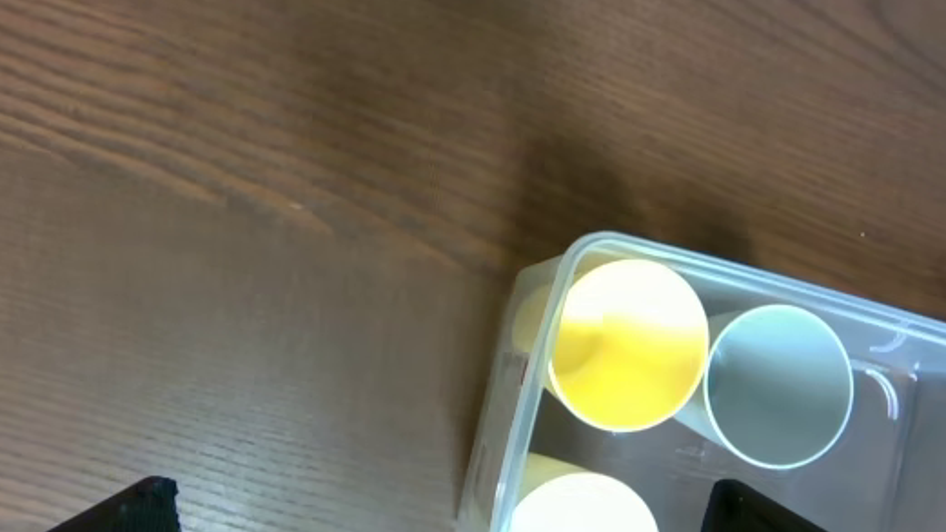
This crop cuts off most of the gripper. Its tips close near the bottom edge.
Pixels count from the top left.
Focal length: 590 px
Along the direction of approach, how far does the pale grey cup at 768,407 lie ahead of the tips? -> 184 mm.
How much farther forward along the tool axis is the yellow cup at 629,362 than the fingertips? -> 198 mm.
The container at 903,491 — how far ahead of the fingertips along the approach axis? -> 228 mm.
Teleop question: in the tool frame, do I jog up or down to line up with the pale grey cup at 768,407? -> Down.
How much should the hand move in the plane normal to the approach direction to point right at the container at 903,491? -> 317 mm right / 216 mm down.
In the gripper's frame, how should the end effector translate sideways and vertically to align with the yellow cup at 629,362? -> 104 mm right / 95 mm down.
